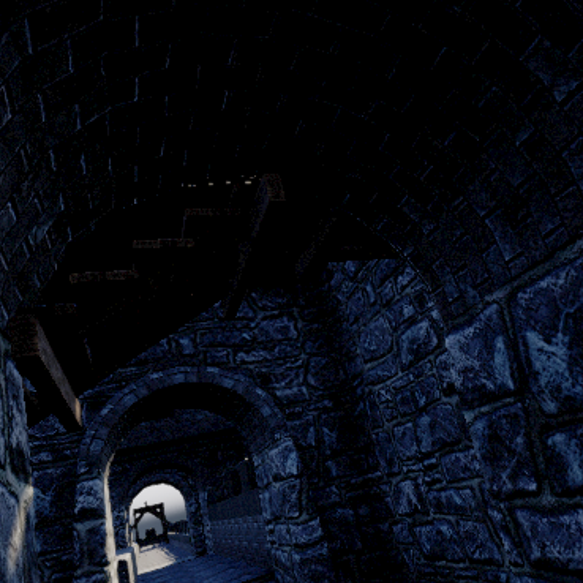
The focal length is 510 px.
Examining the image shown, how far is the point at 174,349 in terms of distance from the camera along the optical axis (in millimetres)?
9312

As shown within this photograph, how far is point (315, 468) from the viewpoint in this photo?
354 inches

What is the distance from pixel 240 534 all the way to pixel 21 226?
12.5 m

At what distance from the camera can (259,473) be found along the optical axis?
402 inches

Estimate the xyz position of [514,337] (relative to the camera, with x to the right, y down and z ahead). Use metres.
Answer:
(1.44, 0.30, 3.08)

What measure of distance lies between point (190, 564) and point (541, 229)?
17.6 metres

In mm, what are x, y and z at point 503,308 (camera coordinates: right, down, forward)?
(1400, 123, 3166)

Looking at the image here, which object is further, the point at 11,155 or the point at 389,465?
the point at 389,465

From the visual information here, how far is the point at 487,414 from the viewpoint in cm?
337

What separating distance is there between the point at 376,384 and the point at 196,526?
21162mm

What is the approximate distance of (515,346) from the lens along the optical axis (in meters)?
3.07

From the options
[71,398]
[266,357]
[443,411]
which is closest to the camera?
[71,398]

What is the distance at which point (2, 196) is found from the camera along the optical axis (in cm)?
234

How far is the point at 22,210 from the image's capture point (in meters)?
2.56

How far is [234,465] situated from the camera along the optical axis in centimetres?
2008

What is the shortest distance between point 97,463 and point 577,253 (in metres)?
7.78

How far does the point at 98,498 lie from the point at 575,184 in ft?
25.7

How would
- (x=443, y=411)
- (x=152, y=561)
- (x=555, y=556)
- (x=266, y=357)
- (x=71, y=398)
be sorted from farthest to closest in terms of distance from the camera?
(x=152, y=561) → (x=266, y=357) → (x=443, y=411) → (x=71, y=398) → (x=555, y=556)

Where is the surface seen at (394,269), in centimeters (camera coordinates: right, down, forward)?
(161, -31, 764)

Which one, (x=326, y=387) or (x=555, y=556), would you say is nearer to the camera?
(x=555, y=556)

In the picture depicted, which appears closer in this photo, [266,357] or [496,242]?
[496,242]

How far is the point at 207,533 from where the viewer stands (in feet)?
64.3

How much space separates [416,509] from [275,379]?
3.47 m
